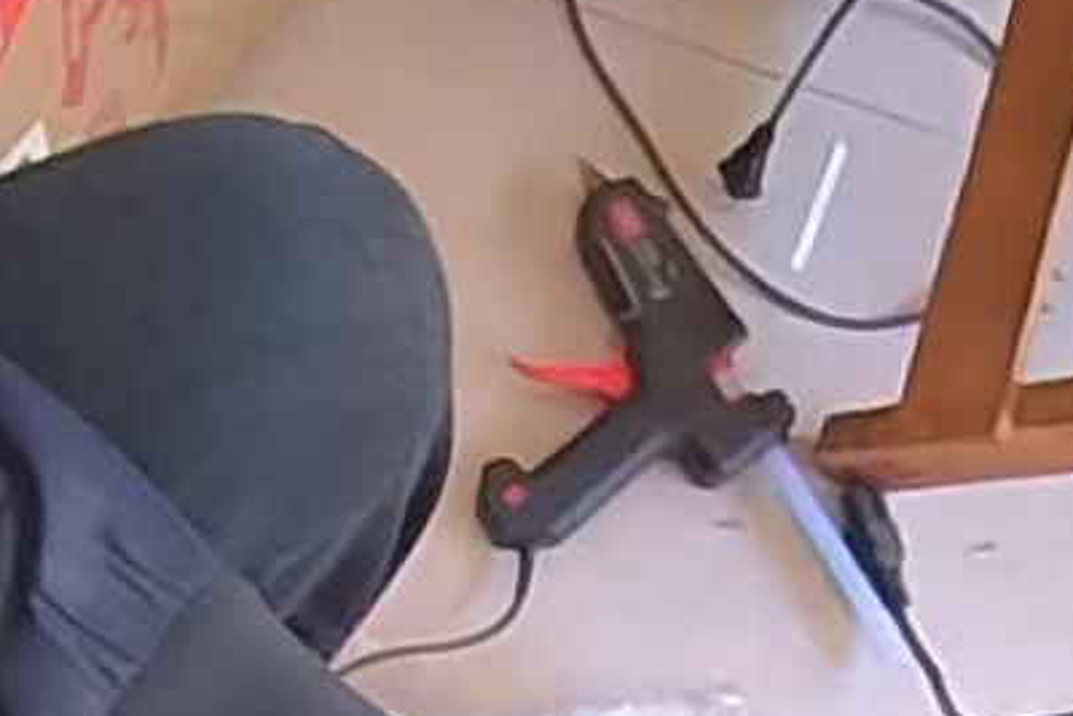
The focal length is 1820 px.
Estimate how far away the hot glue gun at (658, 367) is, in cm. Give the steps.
Edge pixels: (649, 191), (518, 557)
Actual size ≈ 19.9 cm
Size in pixels = √((649 - 518)² + (557 - 191)²) = 389 px
Distance = focal length · actual size / size in pixels = 1820 · 19.9 / 389 = 93.1 cm
